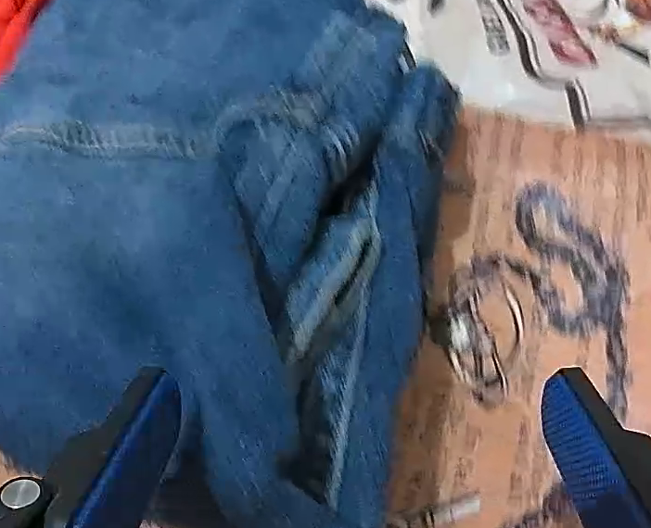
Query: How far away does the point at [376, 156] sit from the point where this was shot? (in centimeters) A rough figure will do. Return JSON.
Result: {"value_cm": 21}
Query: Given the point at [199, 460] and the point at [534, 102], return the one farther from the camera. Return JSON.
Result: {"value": "point at [534, 102]"}
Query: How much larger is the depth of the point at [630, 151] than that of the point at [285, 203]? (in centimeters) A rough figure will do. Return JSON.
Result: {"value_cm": 8}
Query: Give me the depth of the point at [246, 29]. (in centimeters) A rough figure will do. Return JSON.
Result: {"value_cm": 22}
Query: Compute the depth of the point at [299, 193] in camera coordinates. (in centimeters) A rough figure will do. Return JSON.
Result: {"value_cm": 18}
